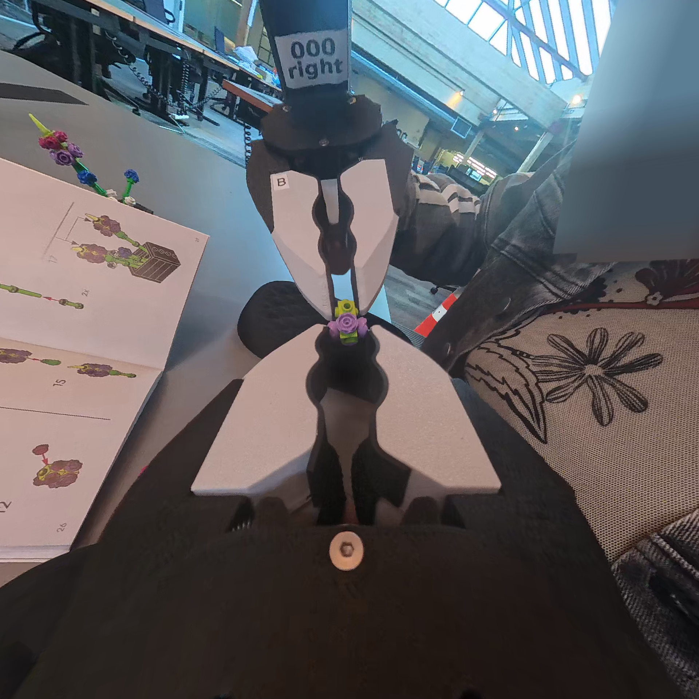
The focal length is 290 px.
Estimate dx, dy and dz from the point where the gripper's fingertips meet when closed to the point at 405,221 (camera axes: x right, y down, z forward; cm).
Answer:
(5.7, -11.9, 15.2)

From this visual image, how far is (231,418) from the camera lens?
79 millimetres

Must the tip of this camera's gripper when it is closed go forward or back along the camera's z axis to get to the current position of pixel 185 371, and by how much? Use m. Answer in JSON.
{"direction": "forward", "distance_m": 0.052}

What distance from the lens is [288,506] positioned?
71 millimetres

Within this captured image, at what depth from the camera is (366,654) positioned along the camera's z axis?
3.9 cm

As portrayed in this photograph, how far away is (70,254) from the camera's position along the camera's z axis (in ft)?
0.569

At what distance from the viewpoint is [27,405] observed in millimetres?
137

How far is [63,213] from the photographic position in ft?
0.578

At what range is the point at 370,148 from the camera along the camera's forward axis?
0.556ft

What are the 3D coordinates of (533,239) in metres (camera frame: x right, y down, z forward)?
(0.141, -0.084, 0.225)

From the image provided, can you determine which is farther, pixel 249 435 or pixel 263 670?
pixel 249 435

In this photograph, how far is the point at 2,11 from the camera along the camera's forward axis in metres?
3.316

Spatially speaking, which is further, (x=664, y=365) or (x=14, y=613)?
(x=664, y=365)

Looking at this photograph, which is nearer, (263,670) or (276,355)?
(263,670)

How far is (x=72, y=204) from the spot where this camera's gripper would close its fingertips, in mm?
189

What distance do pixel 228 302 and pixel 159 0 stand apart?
5.309 metres

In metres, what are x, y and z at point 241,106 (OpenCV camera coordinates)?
(-0.568, -1.285, 1.548)

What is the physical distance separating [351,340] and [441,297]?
9.800ft

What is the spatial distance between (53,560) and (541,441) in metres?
0.213

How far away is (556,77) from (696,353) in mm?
6862

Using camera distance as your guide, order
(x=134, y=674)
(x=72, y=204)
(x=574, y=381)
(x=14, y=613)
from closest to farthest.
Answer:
(x=134, y=674), (x=14, y=613), (x=574, y=381), (x=72, y=204)

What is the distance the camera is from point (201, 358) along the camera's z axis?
210 mm

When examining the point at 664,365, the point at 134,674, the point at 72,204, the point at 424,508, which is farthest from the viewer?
the point at 72,204

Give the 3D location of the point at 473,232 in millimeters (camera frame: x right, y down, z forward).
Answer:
(136, -129, 323)

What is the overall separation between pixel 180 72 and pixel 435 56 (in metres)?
4.193

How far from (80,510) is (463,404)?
0.506 ft

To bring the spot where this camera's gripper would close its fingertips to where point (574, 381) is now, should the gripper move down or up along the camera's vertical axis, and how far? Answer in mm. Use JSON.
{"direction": "down", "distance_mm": 27}
